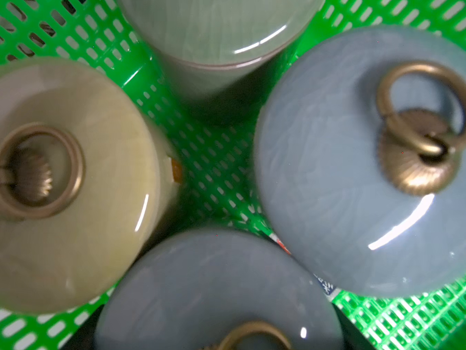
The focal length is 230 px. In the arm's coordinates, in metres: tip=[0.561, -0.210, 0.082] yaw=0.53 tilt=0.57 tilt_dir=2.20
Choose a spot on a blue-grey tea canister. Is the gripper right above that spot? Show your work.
Blue-grey tea canister: at (212, 290)
Spot straight below the gripper: (216, 312)
Error right in the picture ≈ 0.001 m
Error up in the picture ≈ 0.018 m
Picture right, in the arm's axes = (cos(yaw), sin(yaw)) = (cos(0.53), sin(0.53)) = (0.863, 0.506)
Picture up, in the arm's axes = (-sin(yaw), cos(yaw)) = (-0.506, 0.863)
Move = error right × picture right + error up × picture up = 0.001 × (0.863, 0.506) + 0.018 × (-0.506, 0.863) = (-0.008, 0.016) m
Target = tip + move = (0.561, -0.210) + (-0.008, 0.016) = (0.553, -0.194) m
Distance to move = √((-0.008)² + 0.016²) = 0.018 m
Lined up (within 0.02 m)? 0.018 < 0.02, so yes
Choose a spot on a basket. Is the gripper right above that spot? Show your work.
Basket: at (428, 337)
Spot straight below the gripper: (216, 312)
Error right in the picture ≈ 0.130 m
Error up in the picture ≈ -0.037 m
Picture right, in the arm's axes = (cos(yaw), sin(yaw)) = (cos(0.53), sin(0.53)) = (0.863, 0.506)
Picture up, in the arm's axes = (-sin(yaw), cos(yaw)) = (-0.506, 0.863)
Move = error right × picture right + error up × picture up = 0.130 × (0.863, 0.506) + (-0.037) × (-0.506, 0.863) = (0.131, 0.034) m
Target = tip + move = (0.561, -0.210) + (0.131, 0.034) = (0.692, -0.176) m
Distance to move = √(0.131² + 0.034²) = 0.135 m
Lined up (within 0.02 m)? 0.135 ≥ 0.02, so no
